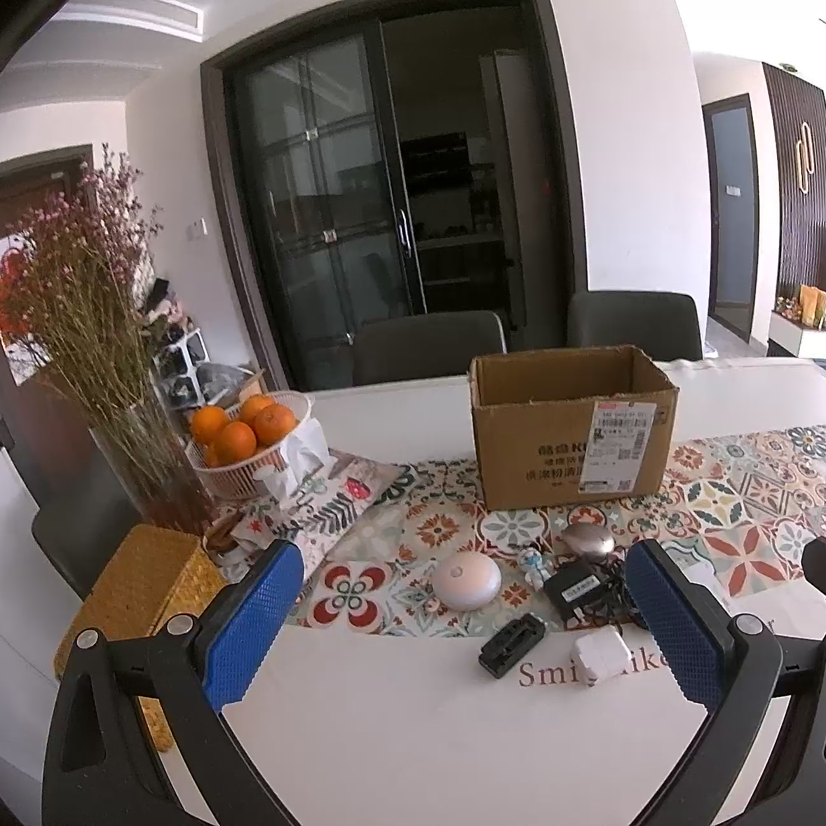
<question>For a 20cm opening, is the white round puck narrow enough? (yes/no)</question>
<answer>yes</answer>
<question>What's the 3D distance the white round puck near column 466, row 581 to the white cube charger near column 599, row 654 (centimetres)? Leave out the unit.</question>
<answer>15.2</answer>
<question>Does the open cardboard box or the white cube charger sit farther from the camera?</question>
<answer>open cardboard box</answer>
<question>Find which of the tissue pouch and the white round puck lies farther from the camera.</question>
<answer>tissue pouch</answer>
